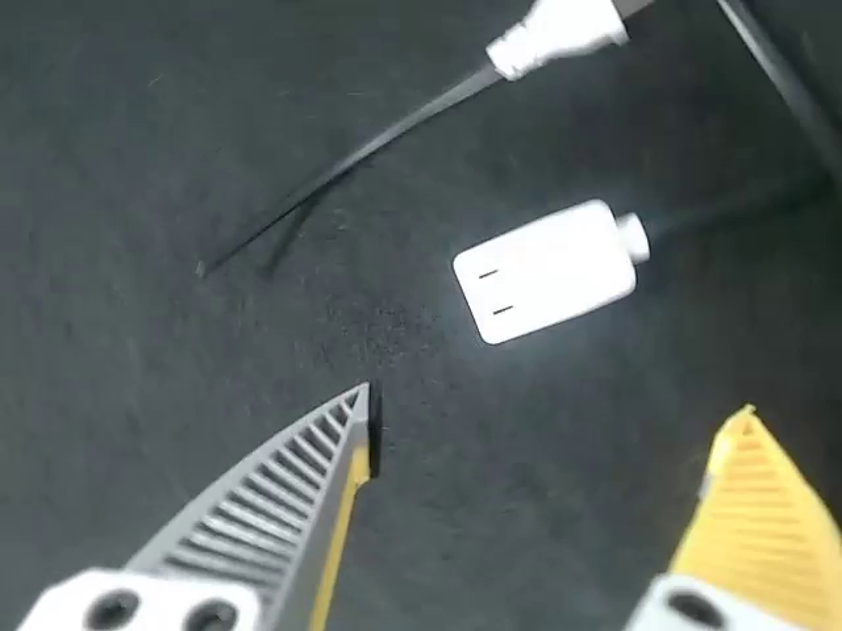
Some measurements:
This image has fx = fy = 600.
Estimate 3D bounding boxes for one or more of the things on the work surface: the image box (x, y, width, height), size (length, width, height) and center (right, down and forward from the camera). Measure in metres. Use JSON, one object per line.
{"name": "white plug", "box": [453, 200, 197, 144], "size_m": [0.054, 0.030, 0.023], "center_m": [0.042, -0.014, 0.186]}

